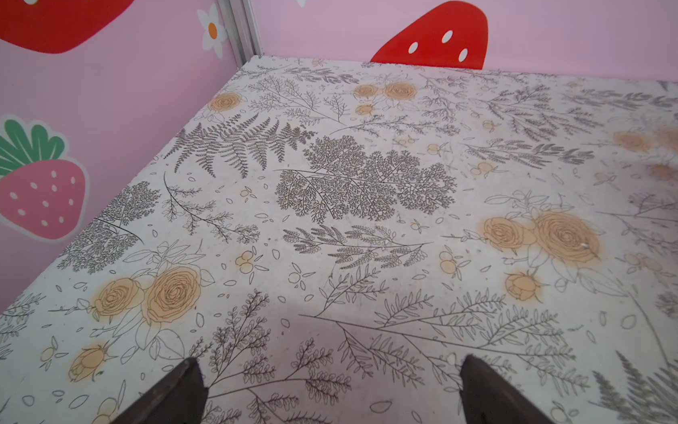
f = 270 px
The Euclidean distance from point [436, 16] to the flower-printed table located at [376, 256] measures 12.6 in.
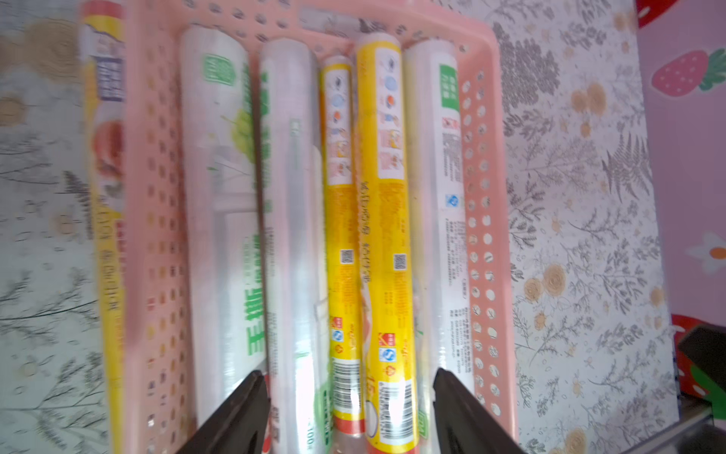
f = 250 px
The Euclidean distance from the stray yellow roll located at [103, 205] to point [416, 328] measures 9.0 in.
